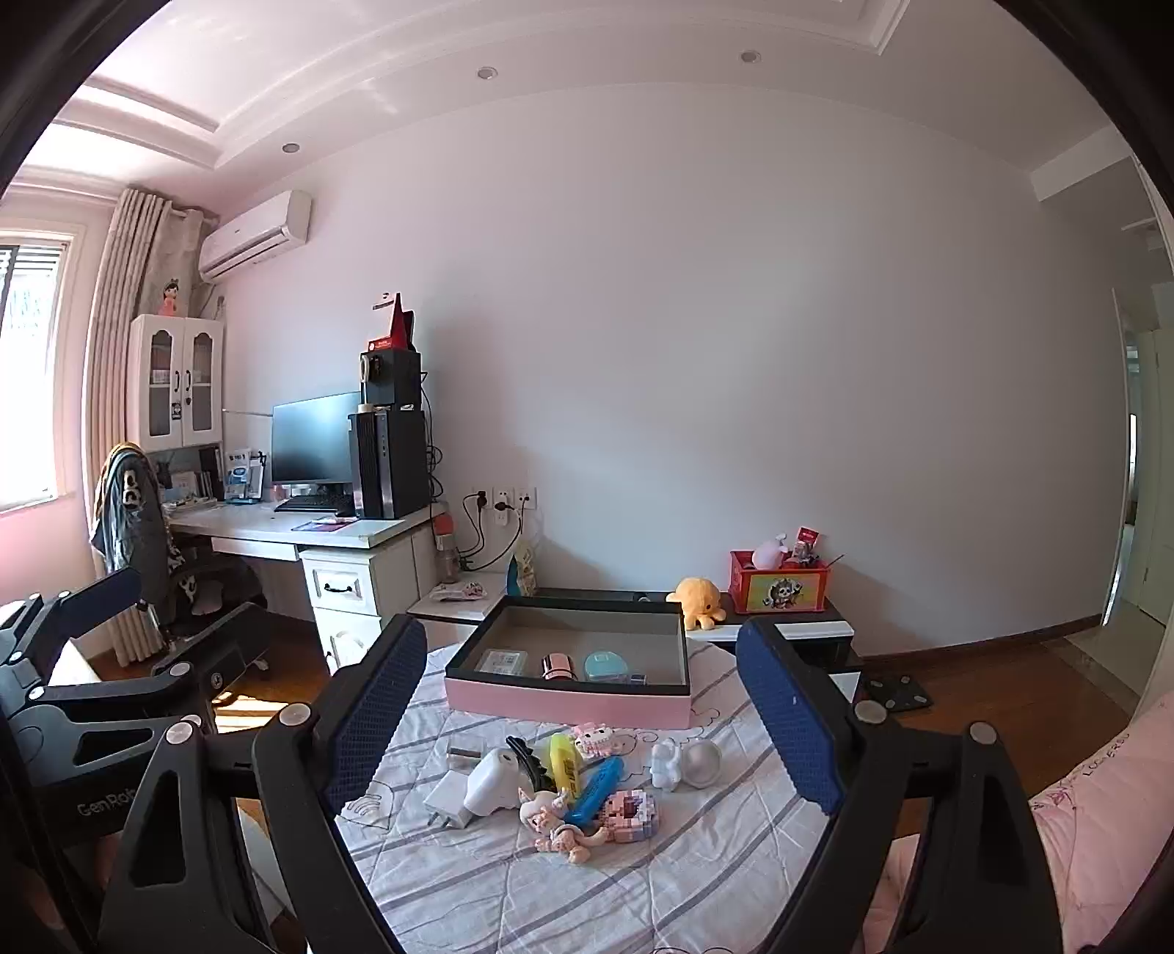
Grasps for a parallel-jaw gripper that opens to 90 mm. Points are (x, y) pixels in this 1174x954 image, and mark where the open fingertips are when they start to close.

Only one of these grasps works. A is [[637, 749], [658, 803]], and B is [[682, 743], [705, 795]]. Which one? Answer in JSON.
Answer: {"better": "B", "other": "slips"}

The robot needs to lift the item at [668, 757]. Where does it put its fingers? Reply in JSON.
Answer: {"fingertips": [[643, 759], [734, 768]]}

